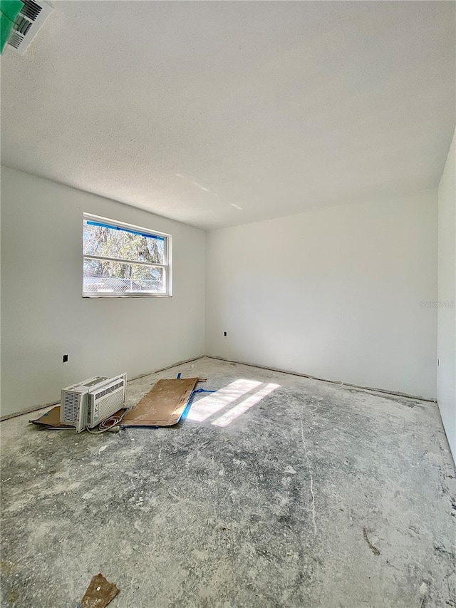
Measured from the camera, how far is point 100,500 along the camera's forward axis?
1554 millimetres

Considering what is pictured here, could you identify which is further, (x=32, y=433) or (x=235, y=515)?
(x=32, y=433)

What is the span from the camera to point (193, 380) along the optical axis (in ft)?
11.8

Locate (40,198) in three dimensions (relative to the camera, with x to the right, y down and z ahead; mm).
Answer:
(-2118, -1194, 2783)

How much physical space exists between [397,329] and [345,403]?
1215 millimetres

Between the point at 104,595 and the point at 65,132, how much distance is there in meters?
2.86

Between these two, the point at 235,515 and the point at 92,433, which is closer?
the point at 235,515

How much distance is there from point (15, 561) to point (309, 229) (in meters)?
4.31

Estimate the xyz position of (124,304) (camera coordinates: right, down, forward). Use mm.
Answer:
(-1540, 11, 3652)

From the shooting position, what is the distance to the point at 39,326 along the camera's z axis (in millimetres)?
2785

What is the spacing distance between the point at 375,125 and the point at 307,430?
8.66 ft

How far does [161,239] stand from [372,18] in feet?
12.0

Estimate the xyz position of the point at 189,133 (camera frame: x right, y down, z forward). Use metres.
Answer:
(-0.30, -1.35, 1.96)

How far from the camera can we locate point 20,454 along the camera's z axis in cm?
199

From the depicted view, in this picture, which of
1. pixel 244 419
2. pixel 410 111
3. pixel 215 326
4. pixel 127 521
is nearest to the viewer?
pixel 127 521

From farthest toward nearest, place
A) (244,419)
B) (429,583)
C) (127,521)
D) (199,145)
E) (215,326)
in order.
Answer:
1. (215,326)
2. (244,419)
3. (199,145)
4. (127,521)
5. (429,583)

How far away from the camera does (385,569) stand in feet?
3.83

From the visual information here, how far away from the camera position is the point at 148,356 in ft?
13.3

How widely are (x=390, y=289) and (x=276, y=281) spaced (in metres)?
1.65

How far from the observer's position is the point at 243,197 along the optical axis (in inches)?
129

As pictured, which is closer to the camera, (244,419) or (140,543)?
(140,543)

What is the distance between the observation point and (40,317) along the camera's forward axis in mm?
2791

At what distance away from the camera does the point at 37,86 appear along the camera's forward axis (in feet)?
4.97
